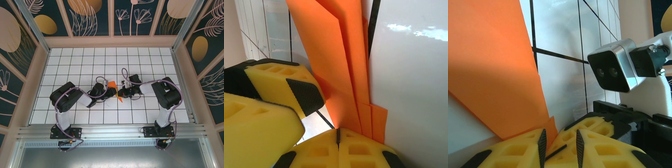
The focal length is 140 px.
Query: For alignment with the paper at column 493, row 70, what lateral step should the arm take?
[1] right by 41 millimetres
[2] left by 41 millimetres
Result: 2
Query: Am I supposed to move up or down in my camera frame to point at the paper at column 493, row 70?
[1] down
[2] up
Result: 2
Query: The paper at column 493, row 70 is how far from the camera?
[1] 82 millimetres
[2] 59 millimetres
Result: 1
